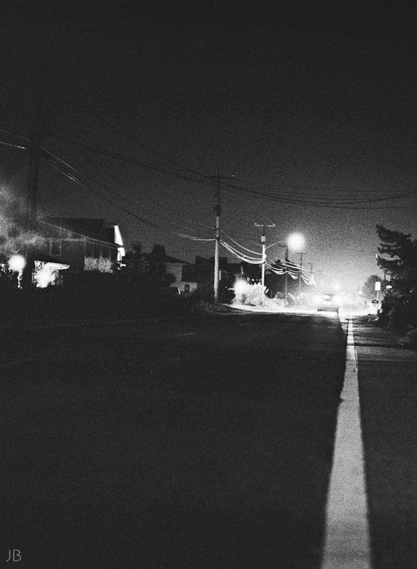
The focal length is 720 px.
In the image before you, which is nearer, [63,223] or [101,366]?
[101,366]

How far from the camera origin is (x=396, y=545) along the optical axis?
4.16 metres

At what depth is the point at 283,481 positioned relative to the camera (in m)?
5.49

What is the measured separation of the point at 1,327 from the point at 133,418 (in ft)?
58.8

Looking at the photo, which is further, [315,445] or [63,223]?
[63,223]

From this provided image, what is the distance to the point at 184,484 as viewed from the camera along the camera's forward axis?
5.29 meters

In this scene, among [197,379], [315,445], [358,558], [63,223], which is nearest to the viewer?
[358,558]

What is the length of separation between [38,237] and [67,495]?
2510 centimetres

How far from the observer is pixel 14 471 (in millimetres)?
5496

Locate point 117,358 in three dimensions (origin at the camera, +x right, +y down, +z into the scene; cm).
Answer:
(-182, 148, 1430)

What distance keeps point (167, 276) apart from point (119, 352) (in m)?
62.8

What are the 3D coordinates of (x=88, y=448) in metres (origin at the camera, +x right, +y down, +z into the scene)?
(-1.05, 1.44, 6.30)

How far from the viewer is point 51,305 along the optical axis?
32.8m

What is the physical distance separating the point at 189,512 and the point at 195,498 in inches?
12.1

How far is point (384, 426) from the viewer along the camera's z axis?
26.3ft

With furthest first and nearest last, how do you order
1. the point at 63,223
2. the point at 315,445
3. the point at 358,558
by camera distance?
the point at 63,223
the point at 315,445
the point at 358,558

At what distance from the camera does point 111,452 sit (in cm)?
619

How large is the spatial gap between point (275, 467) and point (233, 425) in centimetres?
180

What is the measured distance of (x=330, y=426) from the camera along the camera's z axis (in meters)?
7.87

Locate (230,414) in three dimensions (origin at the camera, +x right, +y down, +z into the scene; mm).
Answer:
(261, 1513, 8383)

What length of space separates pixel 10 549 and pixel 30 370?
8207 mm

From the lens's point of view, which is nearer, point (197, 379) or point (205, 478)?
point (205, 478)

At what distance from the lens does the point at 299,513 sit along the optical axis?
4.72 metres
